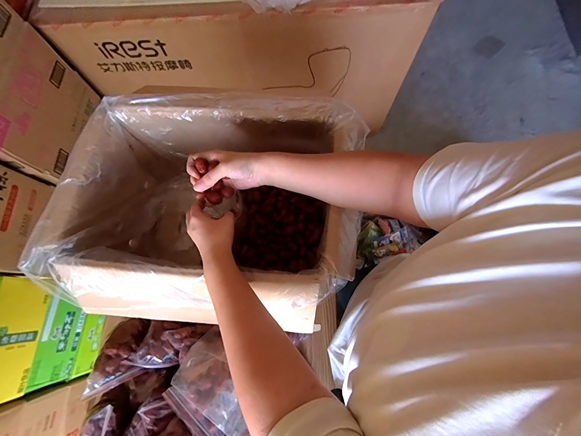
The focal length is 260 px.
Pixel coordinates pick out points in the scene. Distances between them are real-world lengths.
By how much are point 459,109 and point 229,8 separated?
1.52m

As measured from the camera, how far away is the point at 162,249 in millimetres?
689

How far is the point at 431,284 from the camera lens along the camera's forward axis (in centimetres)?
24.9

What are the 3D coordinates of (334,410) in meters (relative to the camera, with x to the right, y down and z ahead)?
(0.045, 0.196, 0.269)

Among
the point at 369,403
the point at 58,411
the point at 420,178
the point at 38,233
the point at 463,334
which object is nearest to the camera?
the point at 463,334

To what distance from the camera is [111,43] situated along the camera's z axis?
3.131ft

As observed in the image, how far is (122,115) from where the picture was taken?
1.702 ft

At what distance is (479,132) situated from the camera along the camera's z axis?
5.414ft

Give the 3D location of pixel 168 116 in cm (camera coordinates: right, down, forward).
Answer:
(-23.9, -19.8, 51.5)

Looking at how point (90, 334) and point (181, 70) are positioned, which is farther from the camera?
point (90, 334)

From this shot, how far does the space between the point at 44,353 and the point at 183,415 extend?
914 millimetres

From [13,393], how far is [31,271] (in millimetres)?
833

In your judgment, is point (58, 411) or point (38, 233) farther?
point (58, 411)

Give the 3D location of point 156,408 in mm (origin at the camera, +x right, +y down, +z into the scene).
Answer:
(-241, 341, 474)

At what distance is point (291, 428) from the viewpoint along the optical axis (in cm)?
25.3

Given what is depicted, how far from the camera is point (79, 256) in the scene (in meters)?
0.44

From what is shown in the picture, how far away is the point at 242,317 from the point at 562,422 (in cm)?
27.7

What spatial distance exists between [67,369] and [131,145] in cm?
105.7

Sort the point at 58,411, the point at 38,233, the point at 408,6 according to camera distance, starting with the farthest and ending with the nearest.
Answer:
the point at 58,411 > the point at 408,6 > the point at 38,233

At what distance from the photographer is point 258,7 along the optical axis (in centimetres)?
82.8

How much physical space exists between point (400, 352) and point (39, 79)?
128.3 centimetres

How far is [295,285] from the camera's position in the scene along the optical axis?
0.41 m

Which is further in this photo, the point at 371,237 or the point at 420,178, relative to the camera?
the point at 371,237
